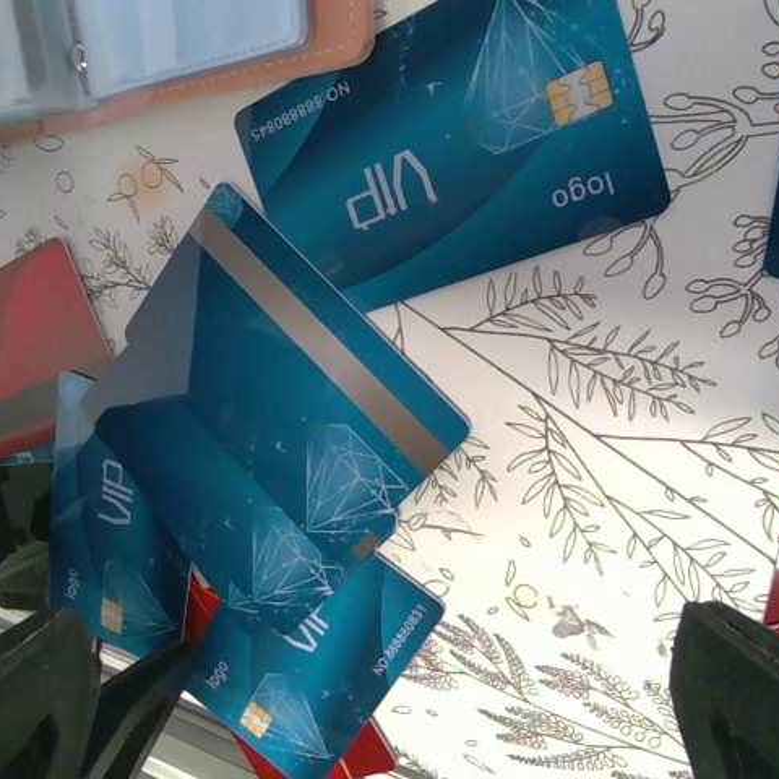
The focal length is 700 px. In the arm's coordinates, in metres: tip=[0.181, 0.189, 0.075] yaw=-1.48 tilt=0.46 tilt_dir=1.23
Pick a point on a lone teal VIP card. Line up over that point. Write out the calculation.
Lone teal VIP card: at (448, 138)
Where the gripper would land: (523, 474)
Error right in the picture ≈ -0.018 m
Error up in the picture ≈ 0.072 m
Picture right, in the arm's axes = (cos(yaw), sin(yaw)) = (cos(-1.48), sin(-1.48)) = (0.091, -0.996)
Picture up, in the arm's axes = (-sin(yaw), cos(yaw)) = (0.996, 0.091)
Move = error right * picture right + error up * picture up = -0.018 * (0.091, -0.996) + 0.072 * (0.996, 0.091) = (0.070, 0.024) m
Goal = tip + move = (0.181, 0.189) + (0.070, 0.024) = (0.251, 0.213) m
Length of the move = sqrt(0.070^2 + 0.024^2) = 0.074 m
Already lined up (within 0.02 m)? 0.074 >= 0.02, so no
